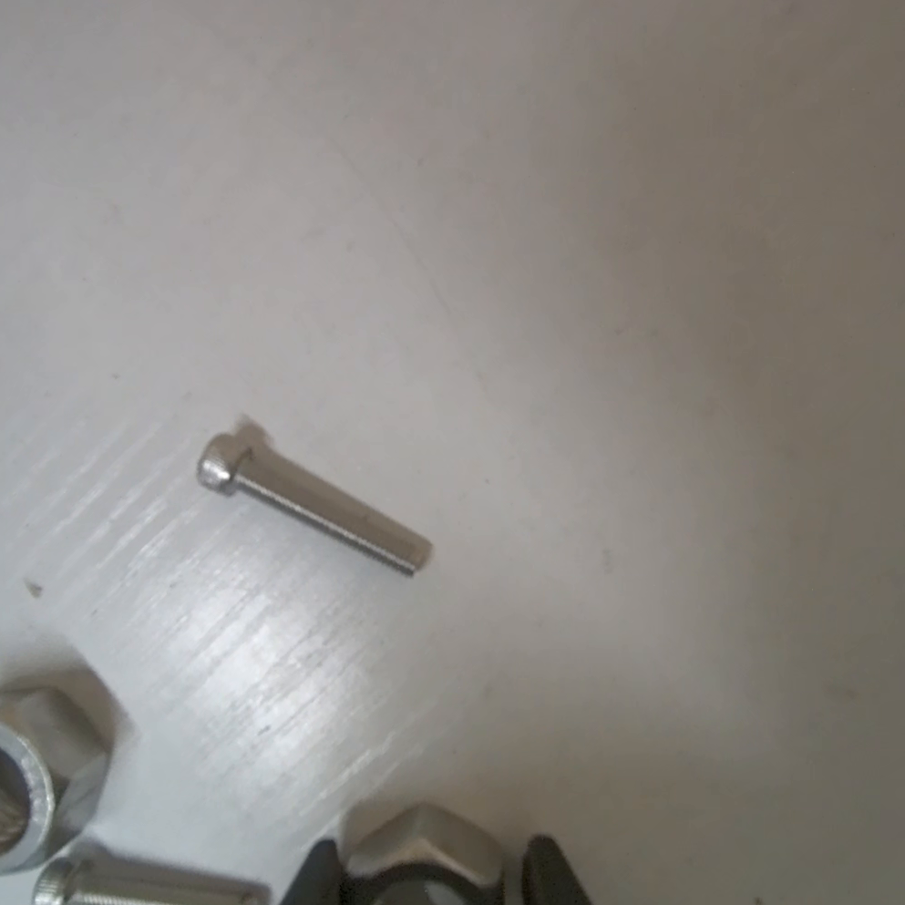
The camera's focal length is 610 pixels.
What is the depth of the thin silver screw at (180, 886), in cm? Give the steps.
Physical size ≈ 3.6 cm
Edge pixels: (38, 879), (269, 891)
Apparent size = √((269 - 38)² + (891 - 879)²) = 231 px
Depth = focal length × physical size / apparent size = 610 × 3.6 / 231 = 9.5 cm
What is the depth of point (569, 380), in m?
0.092
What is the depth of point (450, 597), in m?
0.096
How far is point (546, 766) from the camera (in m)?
0.096
